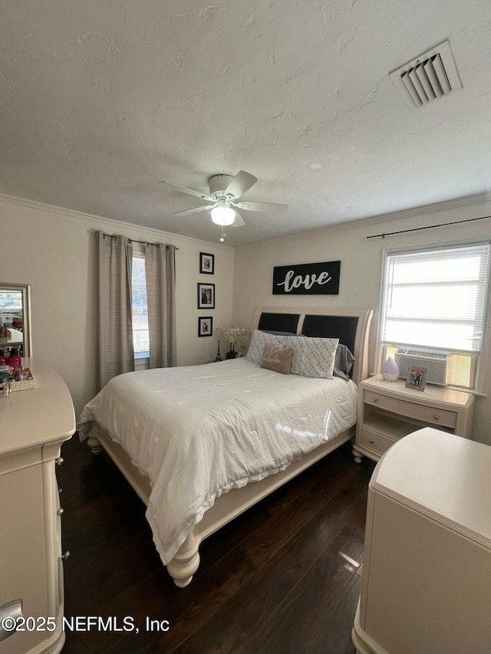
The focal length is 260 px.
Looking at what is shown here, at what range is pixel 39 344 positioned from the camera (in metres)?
2.71

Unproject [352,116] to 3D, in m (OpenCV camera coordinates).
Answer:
(0.54, -1.07, 1.31)

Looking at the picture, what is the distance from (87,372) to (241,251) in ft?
9.25

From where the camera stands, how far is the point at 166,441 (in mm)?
1499

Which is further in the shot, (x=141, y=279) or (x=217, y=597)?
(x=141, y=279)

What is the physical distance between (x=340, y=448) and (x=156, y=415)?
2.09 meters

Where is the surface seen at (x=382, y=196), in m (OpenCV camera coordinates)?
(1.20, -1.14, 2.26)

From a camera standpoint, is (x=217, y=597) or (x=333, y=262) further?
(x=333, y=262)

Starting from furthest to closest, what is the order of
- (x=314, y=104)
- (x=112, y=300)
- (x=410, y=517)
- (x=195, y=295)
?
(x=195, y=295)
(x=112, y=300)
(x=314, y=104)
(x=410, y=517)

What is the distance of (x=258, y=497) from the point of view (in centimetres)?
180

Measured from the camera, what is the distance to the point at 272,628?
120 cm

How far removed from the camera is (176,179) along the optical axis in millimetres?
1983

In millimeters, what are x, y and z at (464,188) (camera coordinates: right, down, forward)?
(1752, -1104, 2061)

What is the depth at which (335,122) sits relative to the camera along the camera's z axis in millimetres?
1351

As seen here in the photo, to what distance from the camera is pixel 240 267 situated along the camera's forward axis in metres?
4.32

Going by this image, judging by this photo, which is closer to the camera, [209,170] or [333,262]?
[209,170]

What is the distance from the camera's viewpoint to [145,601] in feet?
4.22

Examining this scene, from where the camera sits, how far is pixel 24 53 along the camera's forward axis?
1023 mm

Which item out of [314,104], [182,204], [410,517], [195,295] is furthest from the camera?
[195,295]

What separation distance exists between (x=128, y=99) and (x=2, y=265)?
221cm

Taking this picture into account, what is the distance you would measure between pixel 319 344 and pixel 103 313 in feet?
8.11

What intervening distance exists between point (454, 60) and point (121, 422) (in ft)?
8.71

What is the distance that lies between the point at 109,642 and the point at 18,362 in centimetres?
162
